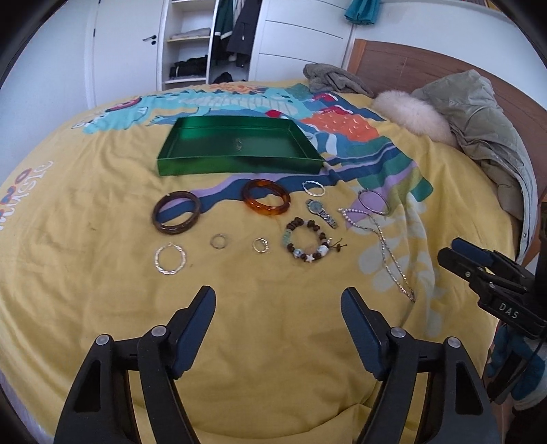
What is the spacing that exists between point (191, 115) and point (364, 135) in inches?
19.95

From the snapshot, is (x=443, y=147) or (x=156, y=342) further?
(x=443, y=147)

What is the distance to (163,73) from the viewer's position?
1.115 metres

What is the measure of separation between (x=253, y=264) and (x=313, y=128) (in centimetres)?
46.7

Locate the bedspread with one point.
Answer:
(103,290)

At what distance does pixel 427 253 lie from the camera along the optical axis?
0.888ft

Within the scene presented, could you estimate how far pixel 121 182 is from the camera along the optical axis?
0.965 ft

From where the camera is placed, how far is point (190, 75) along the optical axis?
4.151ft

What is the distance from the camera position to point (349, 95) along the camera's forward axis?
2.440 ft

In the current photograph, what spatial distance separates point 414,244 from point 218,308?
299mm

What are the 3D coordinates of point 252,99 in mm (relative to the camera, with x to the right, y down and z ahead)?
(-102, -528, 707)

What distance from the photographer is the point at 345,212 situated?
0.329 meters

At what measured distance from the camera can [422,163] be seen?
373 millimetres

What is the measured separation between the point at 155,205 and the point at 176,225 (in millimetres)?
65

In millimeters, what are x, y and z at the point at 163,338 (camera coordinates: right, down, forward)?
(-43, 40, 64)

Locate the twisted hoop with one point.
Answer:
(170, 259)

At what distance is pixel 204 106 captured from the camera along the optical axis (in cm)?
58.9

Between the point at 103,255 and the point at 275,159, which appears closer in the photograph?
the point at 103,255

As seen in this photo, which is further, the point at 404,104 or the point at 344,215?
the point at 404,104
